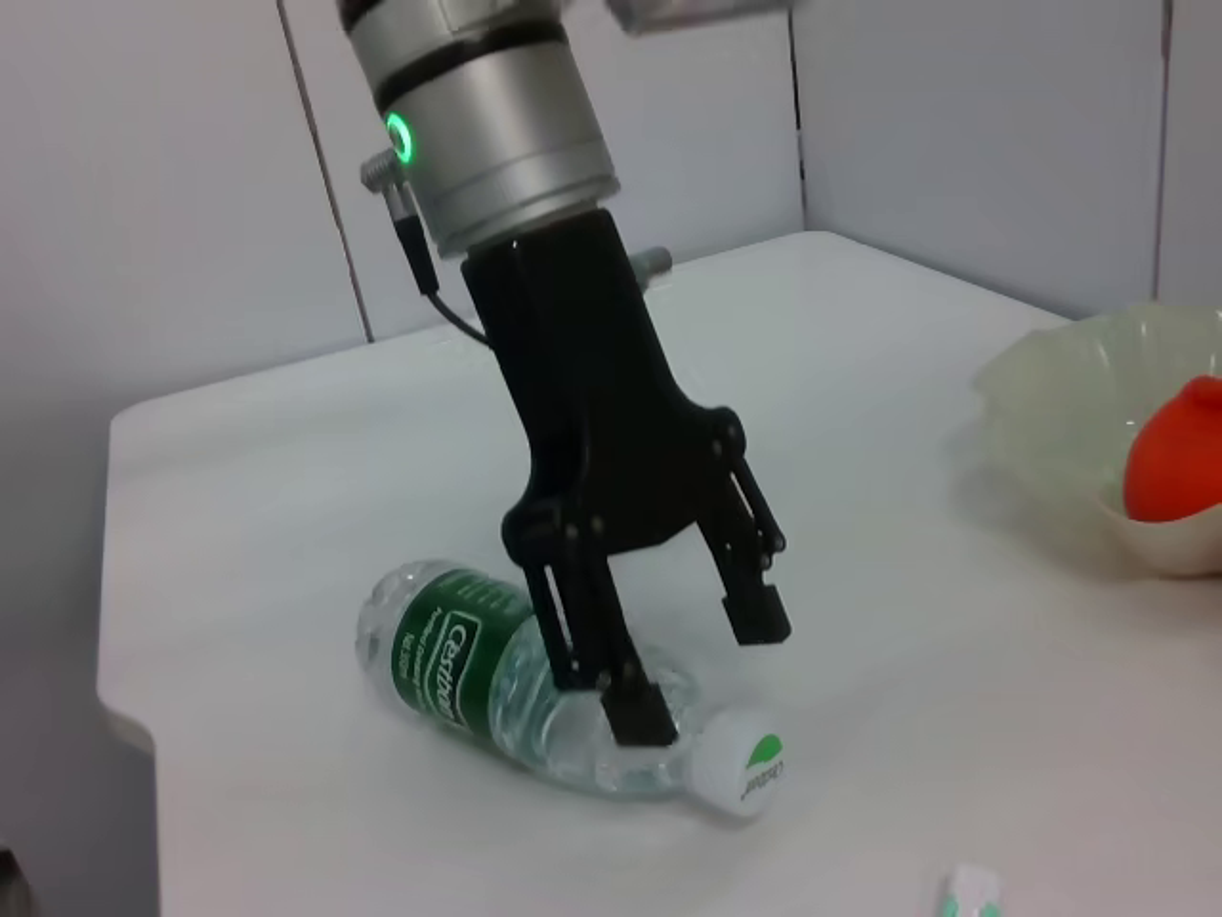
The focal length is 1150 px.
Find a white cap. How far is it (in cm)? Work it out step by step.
Location: (736, 765)
Edge pixels: (722, 811), (754, 709)
Size in pixels = √((754 − 722)² + (811 − 709)²) = 107 px
Actual size ≈ 3.5 cm
Depth = focal length × actual size ÷ size in pixels = 1150 × 3.5 ÷ 107 = 37.6 cm
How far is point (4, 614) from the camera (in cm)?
89.1
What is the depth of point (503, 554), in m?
0.587
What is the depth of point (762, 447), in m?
0.654
